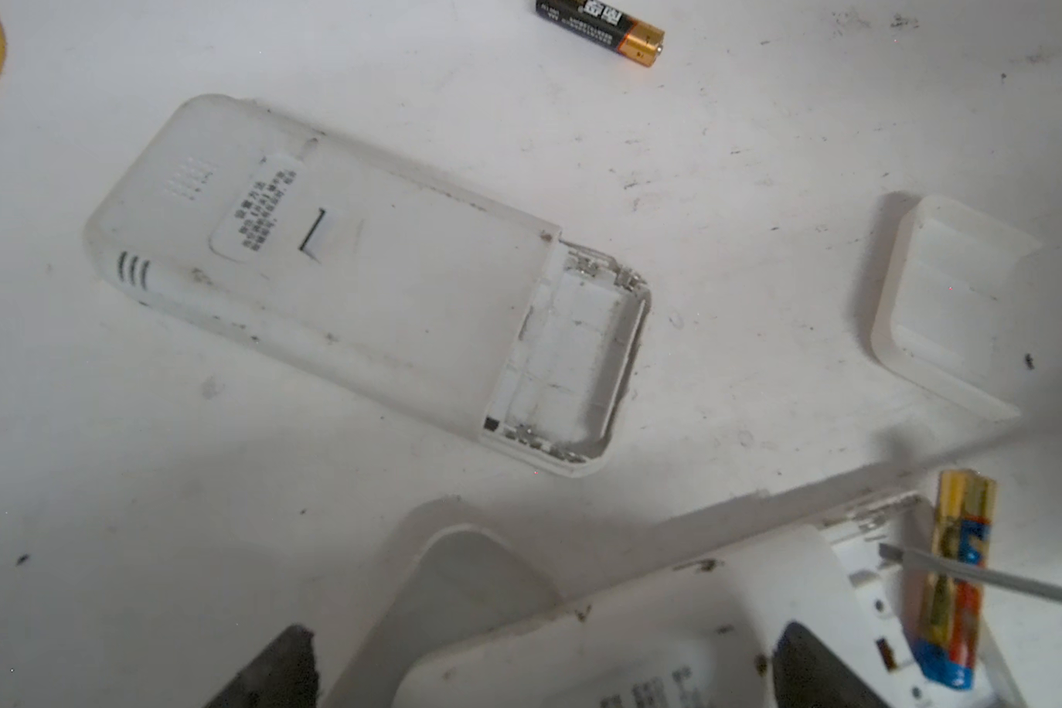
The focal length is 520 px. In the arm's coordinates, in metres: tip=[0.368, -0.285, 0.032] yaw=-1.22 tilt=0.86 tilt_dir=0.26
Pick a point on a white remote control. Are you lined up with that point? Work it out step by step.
White remote control: pixel (606, 692)
Spot straight below the gripper: (532, 645)
Error right in the image ≈ 0.013 m
Error up in the image ≈ -0.007 m
Image right, in the arm's axes = (cos(yaw), sin(yaw)) = (cos(-1.22), sin(-1.22)) = (0.344, -0.939)
Image up, in the arm's axes = (-sin(yaw), cos(yaw)) = (0.939, 0.344)
Move = error right * image right + error up * image up = 0.013 * (0.344, -0.939) + (-0.007) * (0.939, 0.344) = (-0.002, -0.015) m
Target = tip + move = (0.368, -0.285) + (-0.002, -0.015) = (0.366, -0.300) m
Length of the move = sqrt((-0.002)^2 + (-0.015)^2) = 0.015 m
Lined up (within 0.02 m)? 0.015 < 0.02, so yes
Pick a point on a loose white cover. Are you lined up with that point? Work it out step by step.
Loose white cover: pixel (951, 299)
Spot straight below the gripper: (532, 645)
Error right in the image ≈ 0.123 m
Error up in the image ≈ 0.080 m
Image right, in the arm's axes = (cos(yaw), sin(yaw)) = (cos(-1.22), sin(-1.22)) = (0.344, -0.939)
Image up, in the arm's axes = (-sin(yaw), cos(yaw)) = (0.939, 0.344)
Move = error right * image right + error up * image up = 0.123 * (0.344, -0.939) + 0.080 * (0.939, 0.344) = (0.117, -0.088) m
Target = tip + move = (0.368, -0.285) + (0.117, -0.088) = (0.485, -0.373) m
Length of the move = sqrt(0.117^2 + (-0.088)^2) = 0.146 m
Lined up (within 0.02 m)? 0.146 >= 0.02, so no
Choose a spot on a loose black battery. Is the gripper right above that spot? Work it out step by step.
Loose black battery: pixel (599, 22)
Spot straight below the gripper: (532, 645)
Error right in the image ≈ 0.022 m
Error up in the image ≈ 0.165 m
Image right, in the arm's axes = (cos(yaw), sin(yaw)) = (cos(-1.22), sin(-1.22)) = (0.344, -0.939)
Image up, in the arm's axes = (-sin(yaw), cos(yaw)) = (0.939, 0.344)
Move = error right * image right + error up * image up = 0.022 * (0.344, -0.939) + 0.165 * (0.939, 0.344) = (0.163, 0.036) m
Target = tip + move = (0.368, -0.285) + (0.163, 0.036) = (0.531, -0.249) m
Length of the move = sqrt(0.163^2 + 0.036^2) = 0.167 m
Lined up (within 0.02 m)? 0.167 >= 0.02, so no
